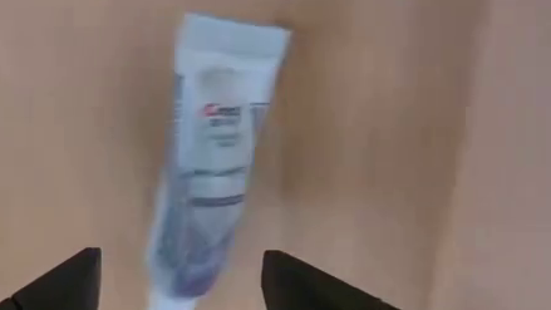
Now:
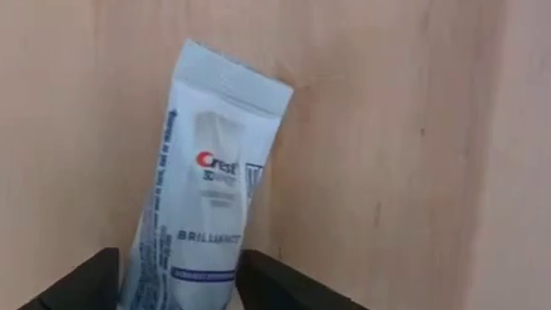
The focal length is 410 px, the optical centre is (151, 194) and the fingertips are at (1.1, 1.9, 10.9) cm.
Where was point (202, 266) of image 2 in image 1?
[214, 195]
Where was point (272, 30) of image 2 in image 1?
out of view
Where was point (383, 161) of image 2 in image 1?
[378, 92]
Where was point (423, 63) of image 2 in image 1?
[409, 0]
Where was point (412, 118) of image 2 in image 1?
[402, 52]
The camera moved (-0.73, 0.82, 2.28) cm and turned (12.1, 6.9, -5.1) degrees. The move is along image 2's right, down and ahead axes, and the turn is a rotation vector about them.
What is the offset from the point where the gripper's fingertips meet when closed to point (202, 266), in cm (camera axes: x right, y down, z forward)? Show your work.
Same point in image 1: (214, 195)
Lens distortion: small
Corrected for the turn = (214, 195) rotated by (-12.1, -6.9, 5.1) degrees = (161, 286)
Disparity in x = 161 - 202 = -41 px
Pixels from centre = 161 - 151 = 10 px
Depth = (focal length * move right - pixels from centre * move ahead) / disparity = (410 * (-0.73) - 10 * 2.28) / (-41) = (-299.3 - 22.8) / (-41) = -322.1 / (-41) = 7.9 cm
Right of the camera = (x - centre x) * depth / focal length = (202 - 151) * 7.9 / 410 = 1.0 cm
Down from the camera = (y - centre y) * depth / focal length = (266 - 194) * 7.9 / 410 = 1.4 cm
From the fingertips = (right, down, depth) - fingertips = (1.0, 1.4, 7.9) - (1.1, 1.9, 10.9) = (-0.1, -0.5, -3.0) cm
Between the fingers? maybe
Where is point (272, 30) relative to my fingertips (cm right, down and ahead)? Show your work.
Same point in image 1: out of view, so can't triangulate
Depth ~ 9.5 cm
Right of the camera = (x - centre x) * depth / focal length = (272 - 151) * 9.5 / 410 = 2.8 cm
Down from the camera = (y - centre y) * depth / focal length = (30 - 194) * 9.5 / 410 = -3.8 cm
From the fingertips = (right, down, depth) - fingertips = (2.8, -3.8, 9.5) - (1.1, 1.9, 10.9) = (1.7, -5.7, -1.4) cm
Between the fingers? no
